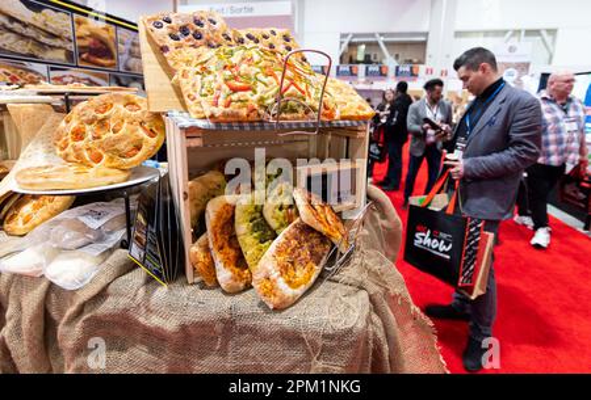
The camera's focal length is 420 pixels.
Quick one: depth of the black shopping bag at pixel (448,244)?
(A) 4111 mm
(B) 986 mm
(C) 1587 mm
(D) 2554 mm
C

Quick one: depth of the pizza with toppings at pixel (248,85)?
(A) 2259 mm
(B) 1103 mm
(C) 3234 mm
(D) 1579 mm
B

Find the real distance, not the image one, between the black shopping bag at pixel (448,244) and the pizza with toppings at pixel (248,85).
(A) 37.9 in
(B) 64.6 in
A

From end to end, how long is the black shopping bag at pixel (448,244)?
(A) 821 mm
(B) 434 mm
B

